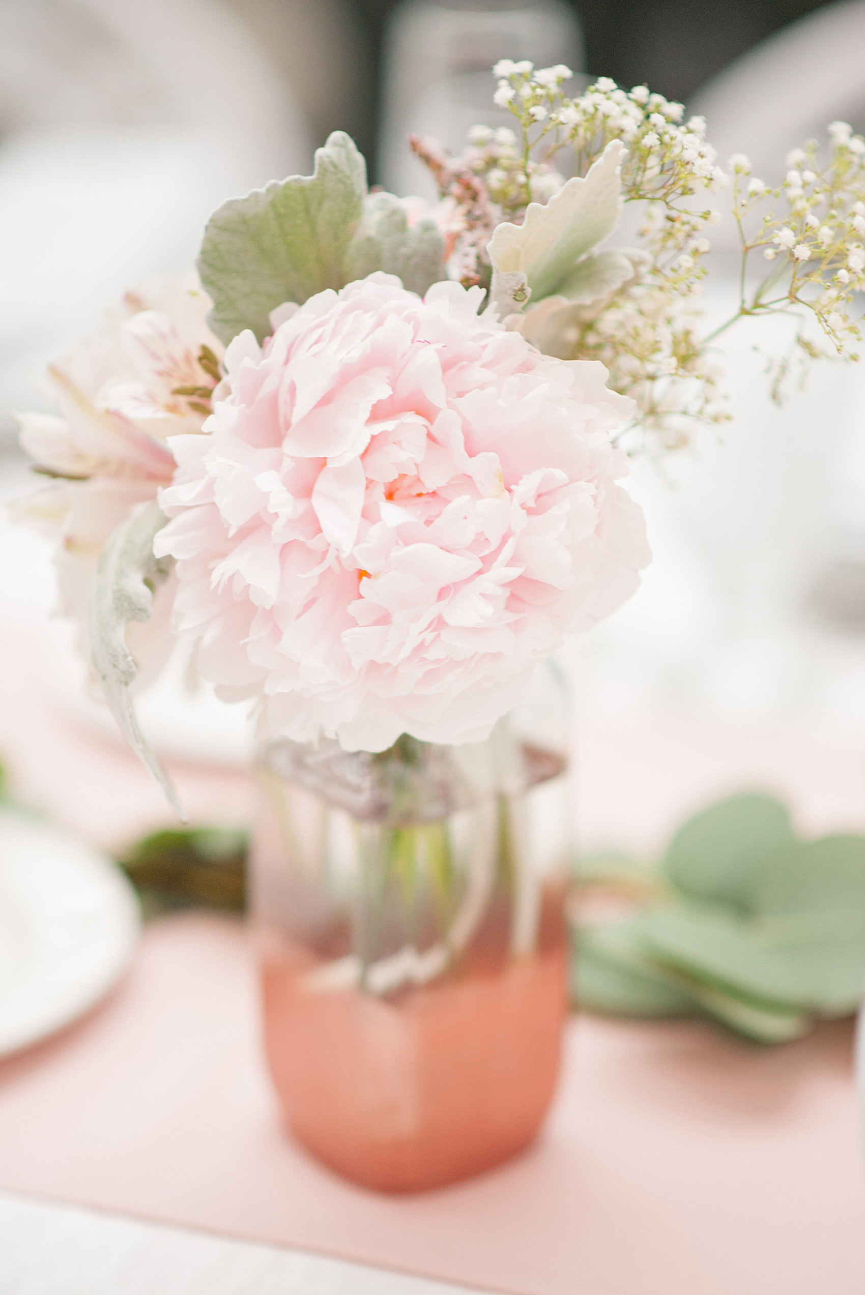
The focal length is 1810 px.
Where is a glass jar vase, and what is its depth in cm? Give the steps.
Pixel: (414, 944)
Edges: (399, 1189), (426, 746)
Span in pixels = √((426 - 399)² + (1189 - 746)²) = 444 px
Physical span ≈ 12.6 cm
Depth = focal length · physical span / span in pixels = 1810 · 12.6 / 444 = 51.4 cm
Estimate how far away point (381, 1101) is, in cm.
51.1
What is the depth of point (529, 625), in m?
0.399
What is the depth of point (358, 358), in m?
0.397
